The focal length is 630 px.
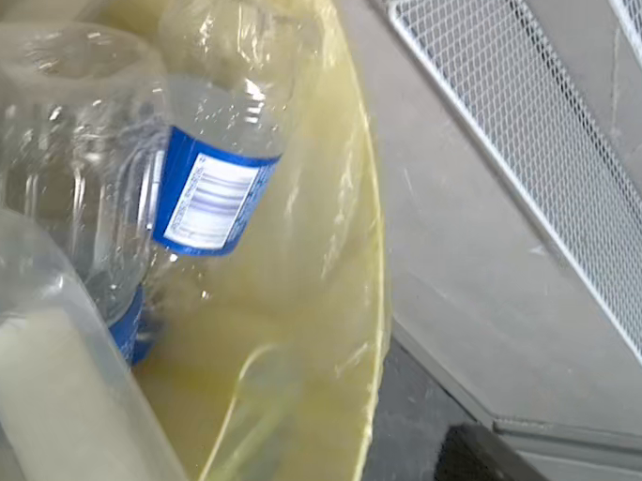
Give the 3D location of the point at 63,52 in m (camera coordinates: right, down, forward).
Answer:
(-0.075, -0.051, 0.169)

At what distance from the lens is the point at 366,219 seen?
0.800ft

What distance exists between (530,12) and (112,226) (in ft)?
1.142

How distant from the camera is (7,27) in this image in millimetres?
166

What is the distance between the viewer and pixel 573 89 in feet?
1.627

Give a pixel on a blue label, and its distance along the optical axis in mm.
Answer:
(211, 182), 215 mm

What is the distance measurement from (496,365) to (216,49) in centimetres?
79.3

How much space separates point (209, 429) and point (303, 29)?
0.470 ft

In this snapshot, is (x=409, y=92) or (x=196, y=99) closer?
(x=196, y=99)

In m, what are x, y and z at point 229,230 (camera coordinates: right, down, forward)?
(-0.033, -0.004, 0.229)

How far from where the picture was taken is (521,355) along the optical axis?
0.895 metres

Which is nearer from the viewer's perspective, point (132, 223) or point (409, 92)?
point (132, 223)

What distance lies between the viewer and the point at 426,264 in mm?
759

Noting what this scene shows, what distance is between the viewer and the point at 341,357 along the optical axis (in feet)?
0.780

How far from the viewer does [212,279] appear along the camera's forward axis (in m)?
0.274

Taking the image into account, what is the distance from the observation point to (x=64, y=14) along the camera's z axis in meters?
0.190

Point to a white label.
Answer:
(79, 433)

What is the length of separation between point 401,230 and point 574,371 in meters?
0.314
